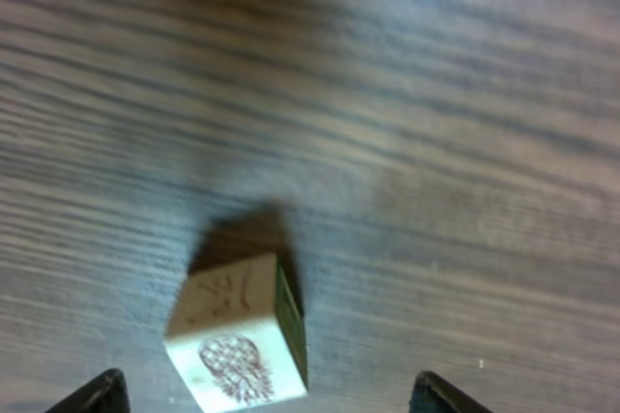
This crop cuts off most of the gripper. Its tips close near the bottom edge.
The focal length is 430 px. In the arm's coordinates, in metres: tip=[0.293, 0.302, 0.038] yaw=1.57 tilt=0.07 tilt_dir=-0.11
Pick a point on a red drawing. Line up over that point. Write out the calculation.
Red drawing: pixel (228, 352)
Where the gripper would land: (267, 350)
Offset right in the picture ≈ -0.010 m
Offset up in the picture ≈ -0.001 m
Picture right, in the arm's axes = (cos(yaw), sin(yaw)) = (cos(1.57), sin(1.57)) = (0.001, 1.000)
Picture up, in the arm's axes = (-sin(yaw), cos(yaw)) = (-1.000, 0.001)
Move = offset right × picture right + offset up × picture up = -0.010 × (0.001, 1.000) + (-0.001) × (-1.000, 0.001) = (0.001, -0.010) m
Target = tip + move = (0.293, 0.302) + (0.001, -0.010) = (0.294, 0.292) m
Length of the move = √(0.001² + (-0.010)²) = 0.010 m
Lined up to begin with (within 0.02 m)? 0.010 < 0.02, so yes
